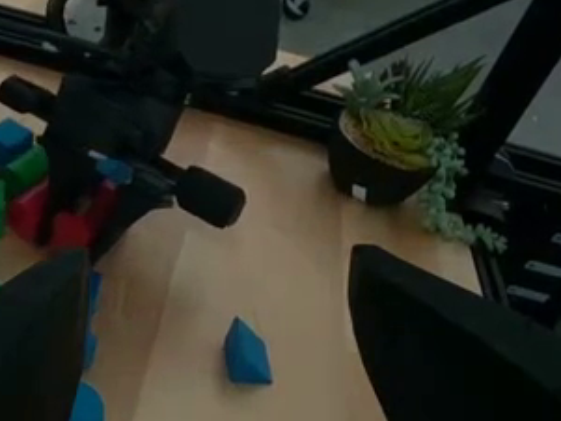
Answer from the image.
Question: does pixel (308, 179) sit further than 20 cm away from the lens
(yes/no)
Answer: Yes

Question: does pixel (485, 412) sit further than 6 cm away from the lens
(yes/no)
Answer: Yes

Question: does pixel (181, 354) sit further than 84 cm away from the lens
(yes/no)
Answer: No

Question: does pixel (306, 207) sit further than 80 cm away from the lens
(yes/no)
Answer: No

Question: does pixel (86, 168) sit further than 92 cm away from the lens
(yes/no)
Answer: No

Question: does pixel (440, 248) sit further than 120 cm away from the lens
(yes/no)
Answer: No

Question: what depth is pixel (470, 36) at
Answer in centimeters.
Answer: 283.2 cm

